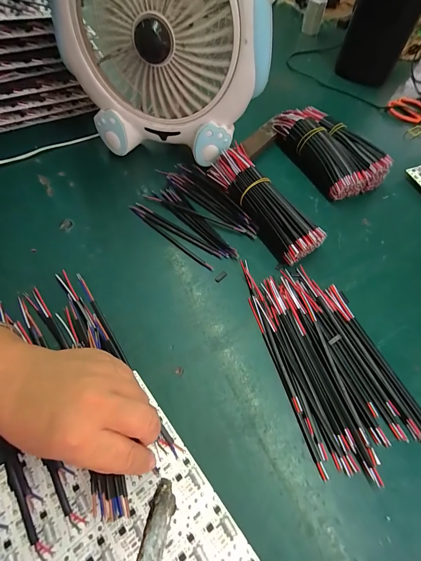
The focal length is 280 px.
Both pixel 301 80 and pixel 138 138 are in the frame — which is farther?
pixel 301 80

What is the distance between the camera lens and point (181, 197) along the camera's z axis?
15.18 inches

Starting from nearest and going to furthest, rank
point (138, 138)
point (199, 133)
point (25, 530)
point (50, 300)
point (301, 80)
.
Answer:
point (25, 530)
point (50, 300)
point (199, 133)
point (138, 138)
point (301, 80)

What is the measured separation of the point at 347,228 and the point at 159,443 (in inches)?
13.46

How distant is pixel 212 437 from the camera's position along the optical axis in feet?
0.803

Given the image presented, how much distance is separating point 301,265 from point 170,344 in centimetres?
18.1

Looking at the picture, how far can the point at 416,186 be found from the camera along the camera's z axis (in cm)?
42.5

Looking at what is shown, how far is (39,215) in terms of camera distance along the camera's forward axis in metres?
0.361

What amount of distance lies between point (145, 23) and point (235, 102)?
0.124 metres

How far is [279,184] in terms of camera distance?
418 millimetres

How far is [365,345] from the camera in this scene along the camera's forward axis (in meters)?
0.293

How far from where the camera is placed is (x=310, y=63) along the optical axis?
633 millimetres

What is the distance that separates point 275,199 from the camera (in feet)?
1.153

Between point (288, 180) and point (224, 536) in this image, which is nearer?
point (224, 536)

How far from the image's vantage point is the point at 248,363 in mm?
279

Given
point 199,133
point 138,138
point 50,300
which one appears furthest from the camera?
point 138,138

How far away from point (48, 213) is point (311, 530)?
427mm

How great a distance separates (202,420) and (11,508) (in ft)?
0.508

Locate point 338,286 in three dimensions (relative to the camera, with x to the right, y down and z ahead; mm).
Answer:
(153, 7, 334)

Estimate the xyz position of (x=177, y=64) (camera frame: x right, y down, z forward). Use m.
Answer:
(-0.038, -0.250, 0.325)

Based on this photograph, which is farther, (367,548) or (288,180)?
(288,180)

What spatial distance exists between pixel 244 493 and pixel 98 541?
11.3cm

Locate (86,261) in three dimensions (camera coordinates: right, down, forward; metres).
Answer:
(-0.146, -0.022, 0.329)
